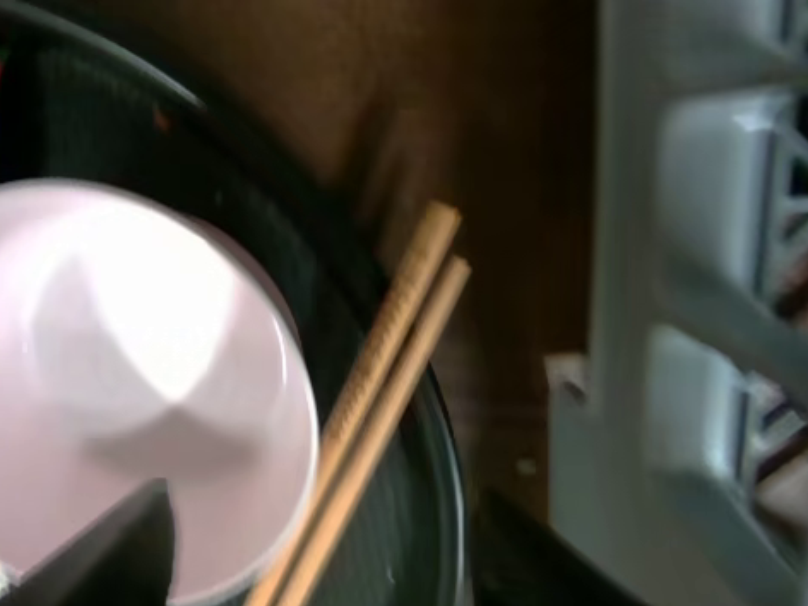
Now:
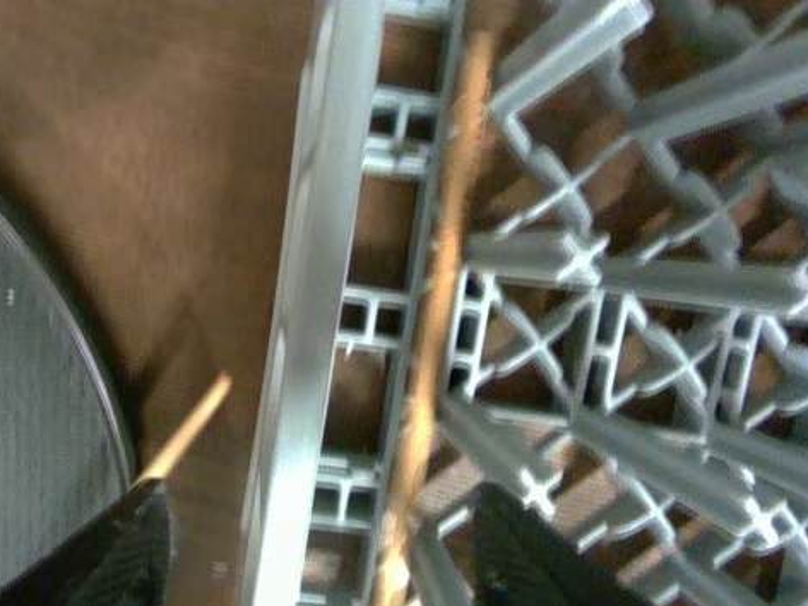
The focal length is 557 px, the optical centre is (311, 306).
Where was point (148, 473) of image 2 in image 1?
[421, 371]
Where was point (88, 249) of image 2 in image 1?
[290, 112]
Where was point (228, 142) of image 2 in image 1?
out of view
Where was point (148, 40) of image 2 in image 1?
out of view
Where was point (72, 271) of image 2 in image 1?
[278, 146]
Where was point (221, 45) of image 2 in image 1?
out of view
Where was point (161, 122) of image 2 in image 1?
out of view
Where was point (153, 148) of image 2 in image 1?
out of view
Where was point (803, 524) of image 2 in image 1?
out of view
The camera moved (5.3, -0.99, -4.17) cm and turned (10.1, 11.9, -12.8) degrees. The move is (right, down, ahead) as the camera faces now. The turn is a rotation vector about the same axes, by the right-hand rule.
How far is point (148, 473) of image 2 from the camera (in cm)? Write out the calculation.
In image 1: (421, 371)
Lens distortion: small
Corrected for the turn = (421, 371) rotated by (-10.1, -11.9, 12.8) degrees = (278, 482)
Shift in x = 278 - 148 = 130 px
Pixels from centre = 278 - 311 = -33 px
Depth = (focal length * move right - pixels from centre * move ahead) / shift = (557 * 5.3 - (-33) * (-4.17)) / 130 = (2952.1 - 137.61) / 130 = 2814.49 / 130 = 21.6 cm
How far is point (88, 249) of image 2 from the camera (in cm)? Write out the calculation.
In image 1: (290, 112)
Lens distortion: small
Corrected for the turn = (290, 112) rotated by (-10.1, -11.9, 12.8) degrees = (208, 201)
Shift in x = 208 - 88 = 120 px
Pixels from centre = 208 - 311 = -103 px
Depth = (focal length * move right - pixels from centre * move ahead) / shift = (557 * 5.3 - (-103) * (-4.17)) / 120 = (2952.1 - 429.51) / 120 = 2522.59 / 120 = 21.0 cm
